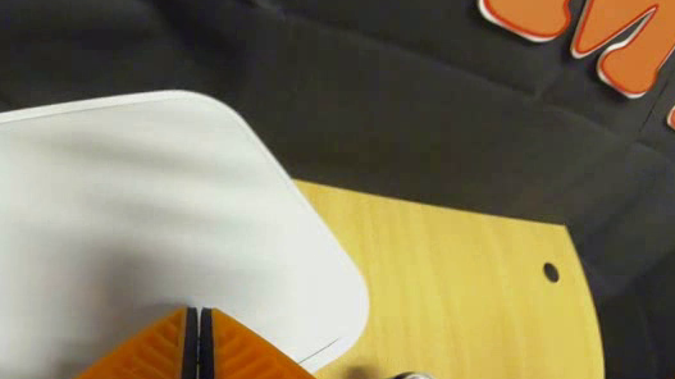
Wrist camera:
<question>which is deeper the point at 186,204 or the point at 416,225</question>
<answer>Farther: the point at 416,225</answer>
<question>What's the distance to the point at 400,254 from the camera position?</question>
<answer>682 mm.</answer>
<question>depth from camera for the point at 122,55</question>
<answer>It's 354 mm away.</answer>
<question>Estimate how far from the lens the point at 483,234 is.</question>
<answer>807 mm or so.</answer>
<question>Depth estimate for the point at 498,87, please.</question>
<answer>Its depth is about 466 mm.</answer>
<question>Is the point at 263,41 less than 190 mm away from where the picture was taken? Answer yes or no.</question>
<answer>No</answer>
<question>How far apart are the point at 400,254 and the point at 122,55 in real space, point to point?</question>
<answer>Around 539 mm.</answer>
